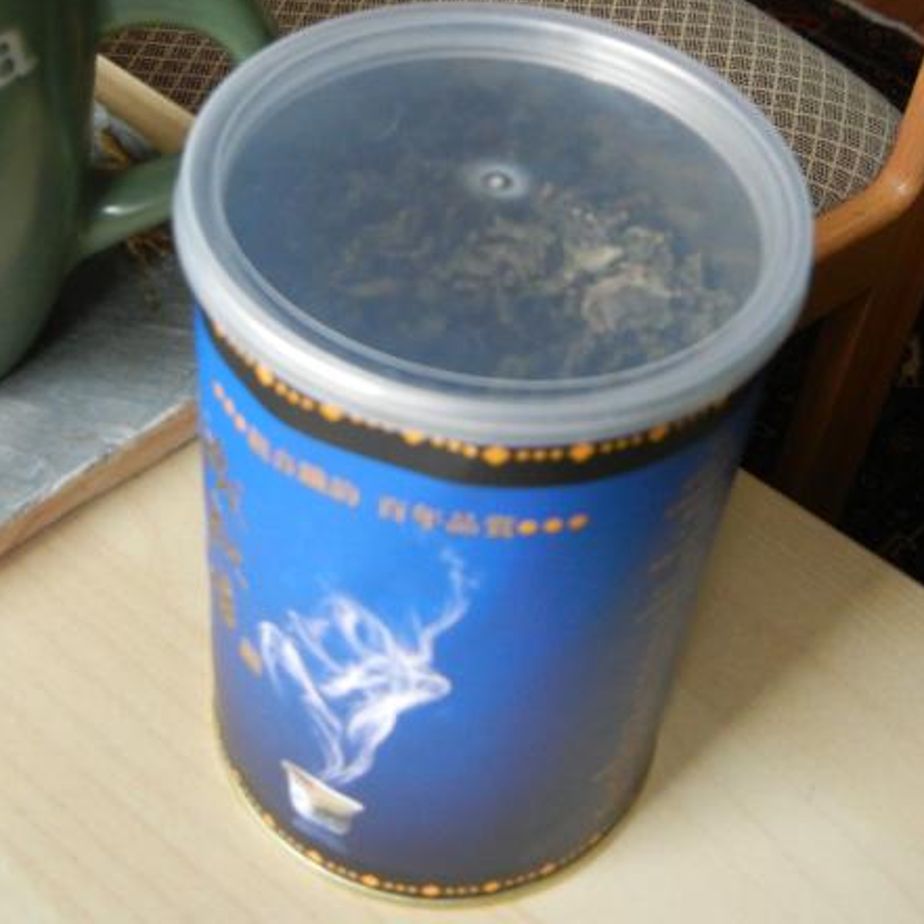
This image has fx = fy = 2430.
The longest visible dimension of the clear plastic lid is 4 inches.
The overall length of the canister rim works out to 4 inches.
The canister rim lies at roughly 13 inches from the camera.
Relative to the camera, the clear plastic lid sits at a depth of 14 inches.
